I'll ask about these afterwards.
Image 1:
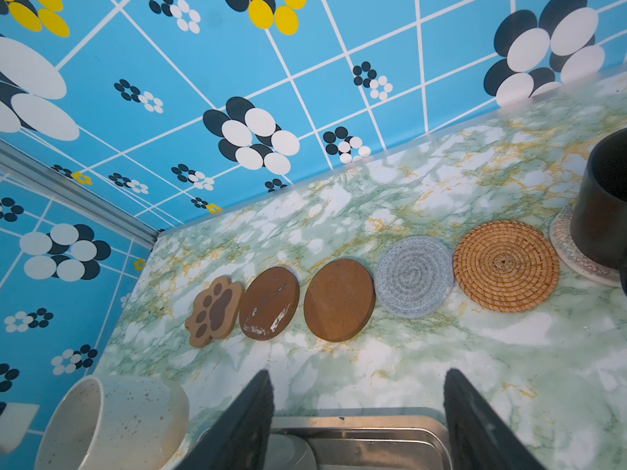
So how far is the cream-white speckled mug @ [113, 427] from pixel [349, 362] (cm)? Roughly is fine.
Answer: 23 cm
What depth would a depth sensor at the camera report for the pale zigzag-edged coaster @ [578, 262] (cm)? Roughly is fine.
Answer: 24 cm
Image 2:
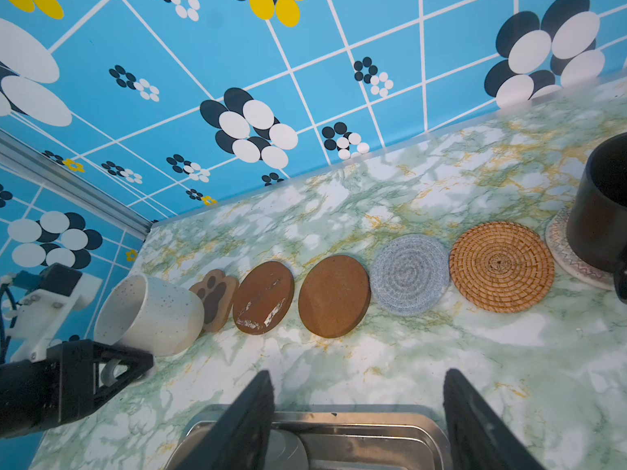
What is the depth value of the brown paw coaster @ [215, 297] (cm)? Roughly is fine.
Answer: 51 cm
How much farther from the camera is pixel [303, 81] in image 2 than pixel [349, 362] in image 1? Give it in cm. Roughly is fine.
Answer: 12 cm
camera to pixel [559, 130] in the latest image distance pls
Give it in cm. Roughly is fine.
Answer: 32 cm
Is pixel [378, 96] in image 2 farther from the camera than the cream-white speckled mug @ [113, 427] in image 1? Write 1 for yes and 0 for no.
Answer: 1
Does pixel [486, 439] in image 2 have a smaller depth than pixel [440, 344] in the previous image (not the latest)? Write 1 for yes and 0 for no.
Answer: 1
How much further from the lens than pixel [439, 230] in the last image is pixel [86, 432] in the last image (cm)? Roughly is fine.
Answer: 17 cm
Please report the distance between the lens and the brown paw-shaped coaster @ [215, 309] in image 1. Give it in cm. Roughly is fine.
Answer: 52 cm
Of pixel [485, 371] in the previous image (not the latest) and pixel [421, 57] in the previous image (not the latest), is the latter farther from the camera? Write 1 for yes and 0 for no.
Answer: 1
